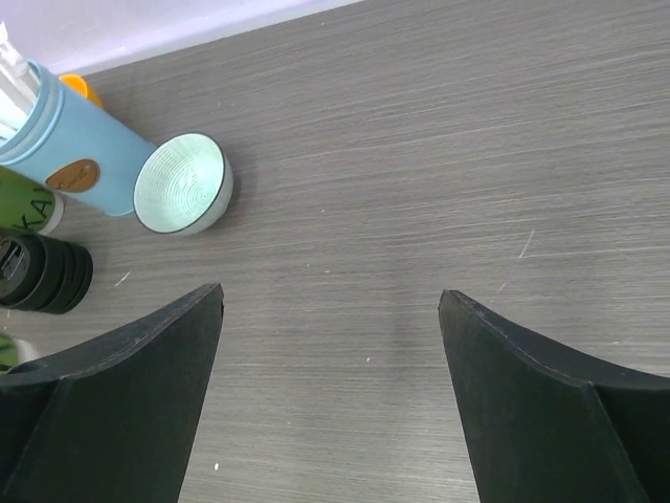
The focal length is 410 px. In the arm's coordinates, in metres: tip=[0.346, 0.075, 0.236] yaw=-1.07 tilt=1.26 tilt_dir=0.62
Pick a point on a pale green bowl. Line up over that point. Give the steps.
Pale green bowl: at (184, 180)
Where the gripper would land: (421, 361)
Offset right in the image ≈ -0.246 m
Offset up in the image ≈ 0.201 m
Image right, in the arm's axes = (cos(yaw), sin(yaw)) = (cos(-1.07), sin(-1.07)) = (0.480, -0.877)
Image up, in the arm's axes = (-sin(yaw), cos(yaw)) = (0.877, 0.480)
Move = offset right × image right + offset up × image up = -0.246 × (0.480, -0.877) + 0.201 × (0.877, 0.480) = (0.058, 0.312) m
New position = tip + move = (0.346, 0.075) + (0.058, 0.312) = (0.404, 0.387) m
Length of the move = √(0.058² + 0.312²) = 0.317 m
Lined up before the move (within 0.02 m)? 0.317 ≥ 0.02, so no
